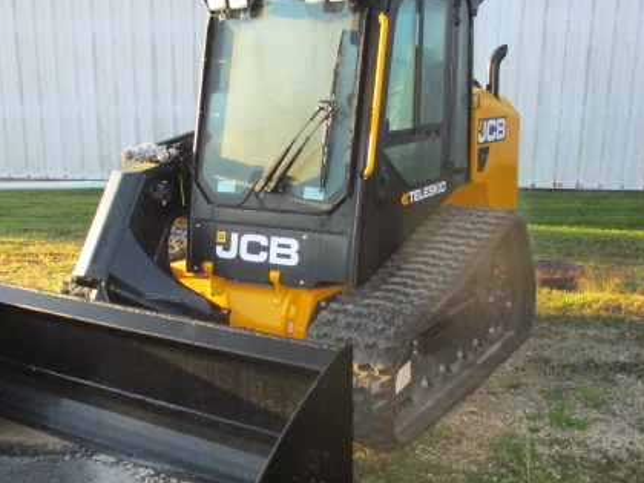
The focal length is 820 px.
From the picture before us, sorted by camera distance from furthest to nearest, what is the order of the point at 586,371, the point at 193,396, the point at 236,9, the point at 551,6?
the point at 551,6 > the point at 586,371 > the point at 236,9 > the point at 193,396

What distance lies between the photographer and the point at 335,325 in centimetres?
371

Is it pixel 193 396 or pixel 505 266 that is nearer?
pixel 193 396

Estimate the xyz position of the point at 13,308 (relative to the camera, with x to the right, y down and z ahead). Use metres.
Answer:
(-1.52, 0.33, 3.94)

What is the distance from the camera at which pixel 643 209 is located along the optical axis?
10.0m

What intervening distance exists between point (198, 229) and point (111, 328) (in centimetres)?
91

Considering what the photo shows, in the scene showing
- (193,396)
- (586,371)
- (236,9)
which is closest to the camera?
(193,396)

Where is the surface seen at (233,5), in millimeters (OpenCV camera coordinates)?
(-449, -1197, 4165)

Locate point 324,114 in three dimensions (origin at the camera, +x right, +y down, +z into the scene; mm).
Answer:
(9, -619, 4013)

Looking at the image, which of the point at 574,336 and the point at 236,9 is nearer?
the point at 236,9

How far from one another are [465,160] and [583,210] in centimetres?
525

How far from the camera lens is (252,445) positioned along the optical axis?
3.45 m

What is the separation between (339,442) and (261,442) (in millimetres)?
464

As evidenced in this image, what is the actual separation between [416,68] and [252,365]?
6.26 feet

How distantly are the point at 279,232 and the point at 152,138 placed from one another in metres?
8.18

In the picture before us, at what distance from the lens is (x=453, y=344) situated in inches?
180

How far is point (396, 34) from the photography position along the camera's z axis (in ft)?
13.6

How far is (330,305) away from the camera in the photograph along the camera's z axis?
12.7 feet

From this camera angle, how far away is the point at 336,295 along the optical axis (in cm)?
411

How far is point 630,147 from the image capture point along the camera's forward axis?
11.1m

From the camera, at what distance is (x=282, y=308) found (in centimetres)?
408

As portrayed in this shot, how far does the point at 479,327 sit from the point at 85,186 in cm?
819
